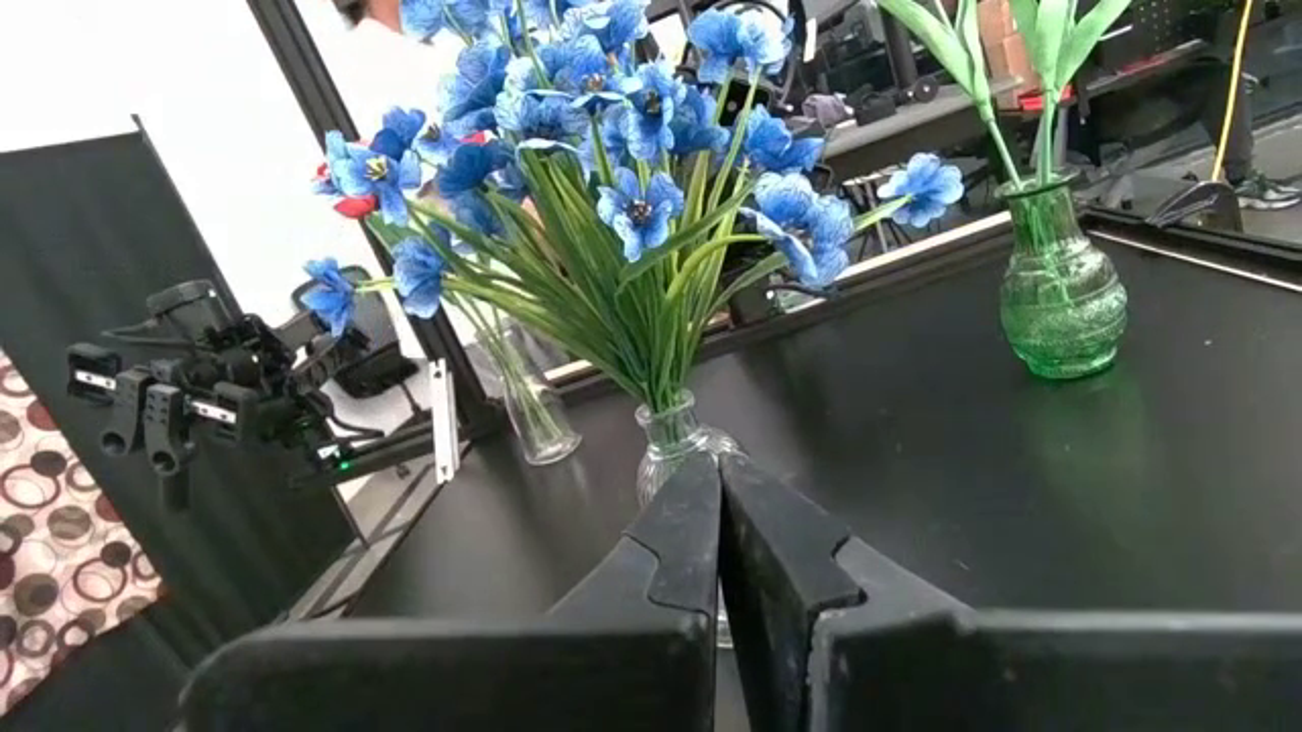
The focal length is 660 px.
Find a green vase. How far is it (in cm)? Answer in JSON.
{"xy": [1060, 291], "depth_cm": 43.1}
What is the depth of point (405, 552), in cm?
59.3
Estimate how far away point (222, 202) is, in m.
2.544
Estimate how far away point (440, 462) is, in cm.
73.0
